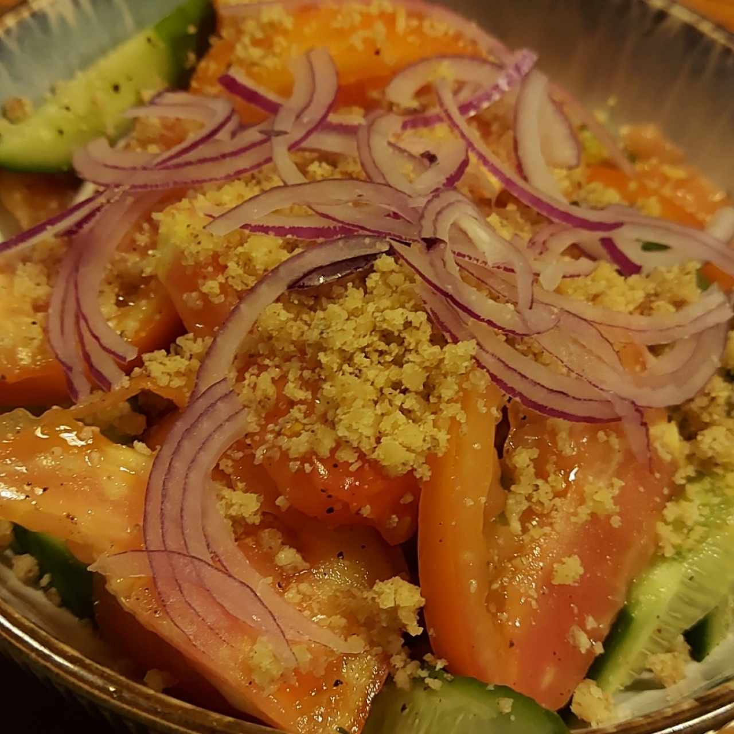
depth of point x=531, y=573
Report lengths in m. 0.245
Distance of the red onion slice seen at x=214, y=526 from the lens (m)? 0.239
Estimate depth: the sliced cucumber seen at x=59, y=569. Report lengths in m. 0.256
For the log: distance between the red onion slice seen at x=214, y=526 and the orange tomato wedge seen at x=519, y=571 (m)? 0.060
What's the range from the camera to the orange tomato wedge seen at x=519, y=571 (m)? 0.245
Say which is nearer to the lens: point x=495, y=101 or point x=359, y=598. point x=359, y=598
